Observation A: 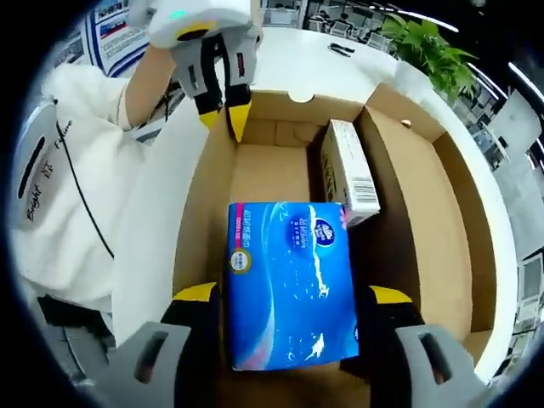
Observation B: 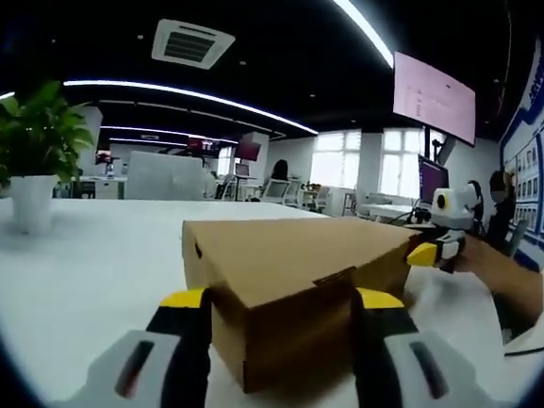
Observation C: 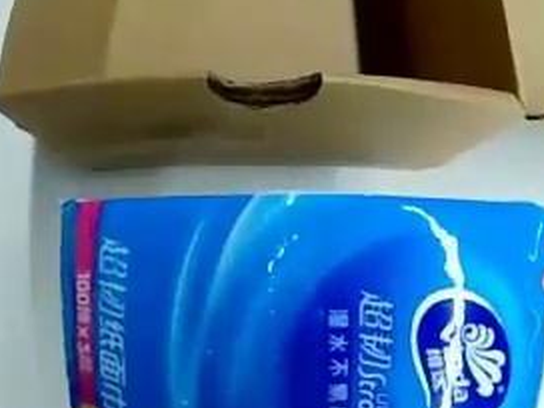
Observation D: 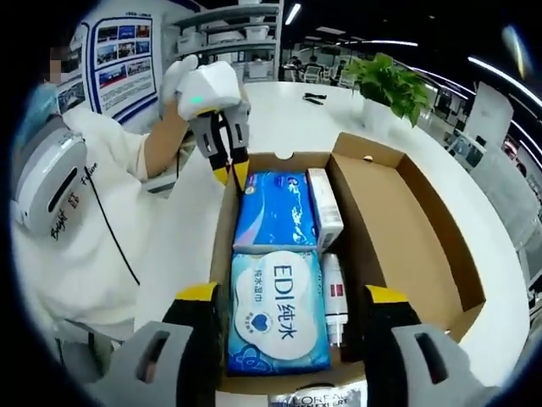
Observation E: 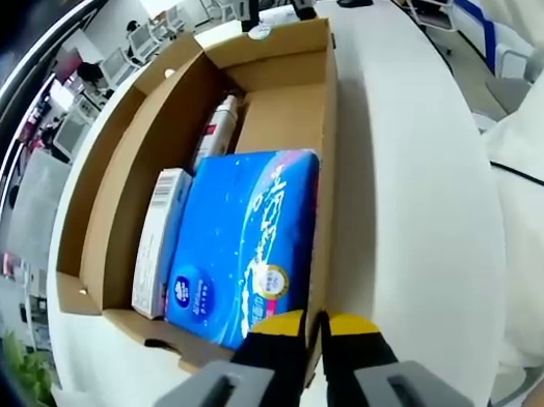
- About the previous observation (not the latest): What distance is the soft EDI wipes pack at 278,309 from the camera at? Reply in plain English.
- The camera is separated from the soft EDI wipes pack at 278,309 by 5.6 in.
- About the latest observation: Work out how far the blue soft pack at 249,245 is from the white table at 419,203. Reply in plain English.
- The actual distance between the blue soft pack at 249,245 and the white table at 419,203 is close to 5.6 in.
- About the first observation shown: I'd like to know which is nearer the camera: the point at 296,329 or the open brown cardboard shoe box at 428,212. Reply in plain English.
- From the camera's viewpoint, the closer of the point at 296,329 and the open brown cardboard shoe box at 428,212 is the point at 296,329.
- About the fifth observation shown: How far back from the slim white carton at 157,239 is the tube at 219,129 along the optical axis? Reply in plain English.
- The extra depth of the tube at 219,129 over the slim white carton at 157,239 is 3.0 in.
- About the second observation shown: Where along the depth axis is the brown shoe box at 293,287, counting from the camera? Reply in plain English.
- The camera depth at the brown shoe box at 293,287 is 3.7 in.
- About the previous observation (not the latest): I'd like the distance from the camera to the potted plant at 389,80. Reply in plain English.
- From the lens, the potted plant at 389,80 is about 16.4 in away.
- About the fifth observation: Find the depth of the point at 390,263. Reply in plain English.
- Looking through the camera, the point at 390,263 is about 5.8 in away.
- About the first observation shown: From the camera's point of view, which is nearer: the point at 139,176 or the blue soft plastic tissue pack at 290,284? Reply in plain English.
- The nearer to the camera, of the point at 139,176 and the blue soft plastic tissue pack at 290,284, is the blue soft plastic tissue pack at 290,284.
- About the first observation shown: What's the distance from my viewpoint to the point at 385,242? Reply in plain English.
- The distance between the camera and the point at 385,242 comes out to 5.2 in.
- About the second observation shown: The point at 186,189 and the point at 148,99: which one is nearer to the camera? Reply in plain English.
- Weighing the point at 186,189 against the point at 148,99 for camera distance, the nearer is the point at 186,189.
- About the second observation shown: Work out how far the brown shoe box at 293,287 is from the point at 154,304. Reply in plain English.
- The brown shoe box at 293,287 and the point at 154,304 sit about 7.0 in from each other.
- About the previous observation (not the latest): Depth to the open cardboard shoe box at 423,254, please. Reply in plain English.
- The range from the camera to the open cardboard shoe box at 423,254 is 6.5 in.
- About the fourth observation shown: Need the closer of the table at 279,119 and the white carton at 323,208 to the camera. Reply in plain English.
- Of the table at 279,119 and the white carton at 323,208, the camera is closer to the white carton.
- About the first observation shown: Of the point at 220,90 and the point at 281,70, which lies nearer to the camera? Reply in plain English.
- Of the point at 220,90 and the point at 281,70, the one in front from the camera's view is the point at 220,90.
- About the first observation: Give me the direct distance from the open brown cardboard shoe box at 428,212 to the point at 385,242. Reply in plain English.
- The open brown cardboard shoe box at 428,212 and the point at 385,242 are 2.0 in apart.
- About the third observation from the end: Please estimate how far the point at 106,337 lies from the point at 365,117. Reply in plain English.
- The real-world distance between the point at 106,337 and the point at 365,117 is approximately 3.7 in.
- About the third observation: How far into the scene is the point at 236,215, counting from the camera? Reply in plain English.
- Measured from the camera, the point at 236,215 is 2.5 in away.
